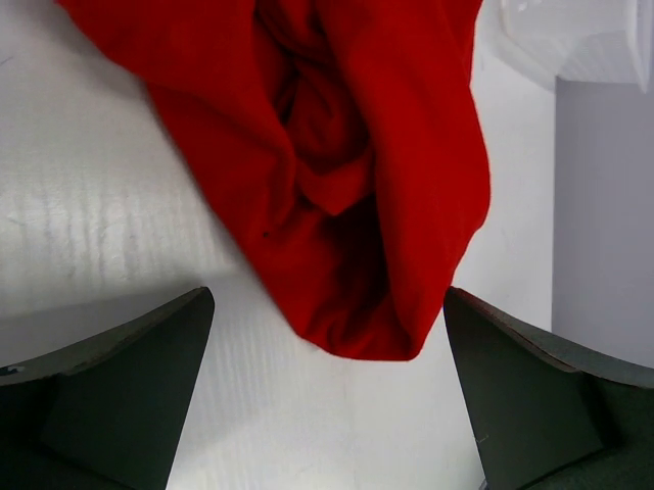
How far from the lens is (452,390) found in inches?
12.82

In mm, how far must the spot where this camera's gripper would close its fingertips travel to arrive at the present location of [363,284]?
45

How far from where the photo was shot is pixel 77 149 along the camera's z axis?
0.119 m

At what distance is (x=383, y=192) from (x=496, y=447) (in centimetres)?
8.7

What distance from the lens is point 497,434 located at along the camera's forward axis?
0.104m

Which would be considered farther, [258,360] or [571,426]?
[258,360]

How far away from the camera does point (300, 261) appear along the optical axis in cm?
17.0

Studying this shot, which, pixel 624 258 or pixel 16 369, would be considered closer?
pixel 16 369

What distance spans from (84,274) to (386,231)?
0.334 feet

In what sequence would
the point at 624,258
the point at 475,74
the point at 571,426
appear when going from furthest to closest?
the point at 624,258
the point at 475,74
the point at 571,426

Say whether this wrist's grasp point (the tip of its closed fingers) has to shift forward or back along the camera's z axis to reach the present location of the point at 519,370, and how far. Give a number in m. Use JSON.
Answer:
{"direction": "back", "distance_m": 0.059}

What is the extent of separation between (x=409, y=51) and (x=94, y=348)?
0.430 ft

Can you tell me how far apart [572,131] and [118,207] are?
0.684 meters

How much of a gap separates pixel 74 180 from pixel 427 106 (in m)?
0.124

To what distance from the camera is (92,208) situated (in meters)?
0.123

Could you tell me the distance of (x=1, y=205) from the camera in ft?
0.348

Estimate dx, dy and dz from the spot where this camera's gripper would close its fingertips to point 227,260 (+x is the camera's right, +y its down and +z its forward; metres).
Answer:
(-0.039, -0.013, 0.010)

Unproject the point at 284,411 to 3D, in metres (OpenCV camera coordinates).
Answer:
(-0.021, 0.075, 0.186)

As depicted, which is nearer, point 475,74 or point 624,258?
point 475,74

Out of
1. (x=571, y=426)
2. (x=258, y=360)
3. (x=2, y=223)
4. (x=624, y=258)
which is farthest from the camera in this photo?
(x=624, y=258)

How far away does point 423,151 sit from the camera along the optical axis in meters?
0.153

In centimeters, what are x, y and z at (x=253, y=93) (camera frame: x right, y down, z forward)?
(-2.3, -4.7, 11.9)

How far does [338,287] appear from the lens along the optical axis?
0.619 ft

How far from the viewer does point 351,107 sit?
13.6cm

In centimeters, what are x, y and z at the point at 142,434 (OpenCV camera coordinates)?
(-4.6, 4.5, 9.8)

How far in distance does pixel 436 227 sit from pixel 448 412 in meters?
0.220

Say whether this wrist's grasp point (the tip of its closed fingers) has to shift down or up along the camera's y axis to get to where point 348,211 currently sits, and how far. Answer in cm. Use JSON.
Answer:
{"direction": "up", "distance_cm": 3.5}
